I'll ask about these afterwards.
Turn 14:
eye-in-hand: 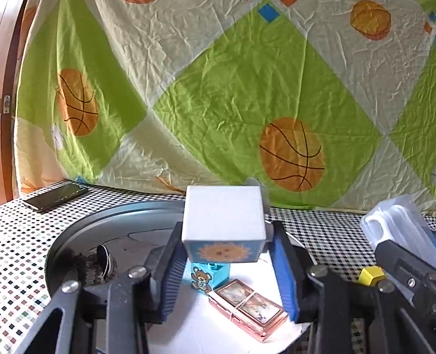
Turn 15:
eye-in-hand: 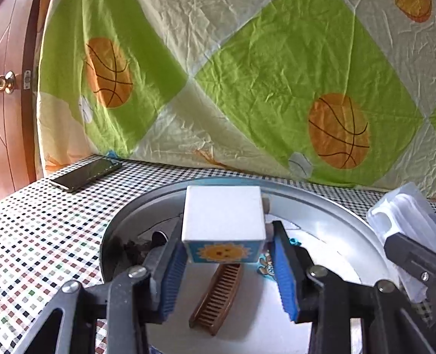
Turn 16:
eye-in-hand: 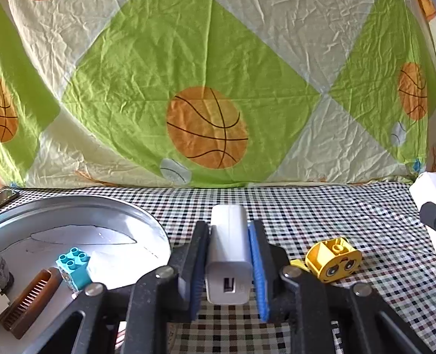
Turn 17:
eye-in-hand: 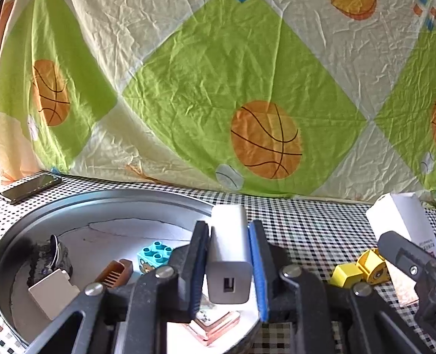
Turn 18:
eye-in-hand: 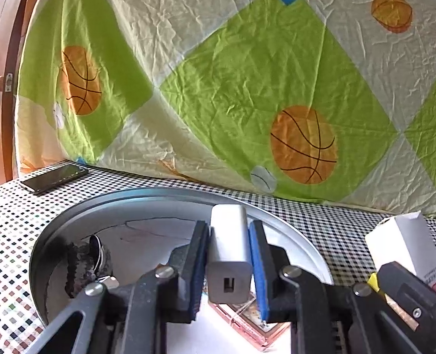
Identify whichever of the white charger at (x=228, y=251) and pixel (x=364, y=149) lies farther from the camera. pixel (x=364, y=149)
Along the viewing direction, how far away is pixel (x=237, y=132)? around 44.8 cm
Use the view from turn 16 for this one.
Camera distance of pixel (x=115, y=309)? around 6.9 cm
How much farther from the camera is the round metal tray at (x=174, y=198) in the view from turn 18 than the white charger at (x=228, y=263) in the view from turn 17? 21.6 cm
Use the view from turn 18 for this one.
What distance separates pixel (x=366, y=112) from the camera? around 40.3 cm
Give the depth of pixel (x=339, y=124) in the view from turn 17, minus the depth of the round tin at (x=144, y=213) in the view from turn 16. 19.8 cm
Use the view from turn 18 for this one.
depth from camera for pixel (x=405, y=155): around 42.0 cm
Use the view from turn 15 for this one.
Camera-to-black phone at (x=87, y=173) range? around 41.5 cm
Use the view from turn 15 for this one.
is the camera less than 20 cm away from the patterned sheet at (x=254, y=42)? no
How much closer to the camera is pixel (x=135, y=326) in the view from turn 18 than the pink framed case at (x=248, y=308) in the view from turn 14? 14.1 cm
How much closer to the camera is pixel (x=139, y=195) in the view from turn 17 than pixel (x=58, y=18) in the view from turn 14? 8.4 cm
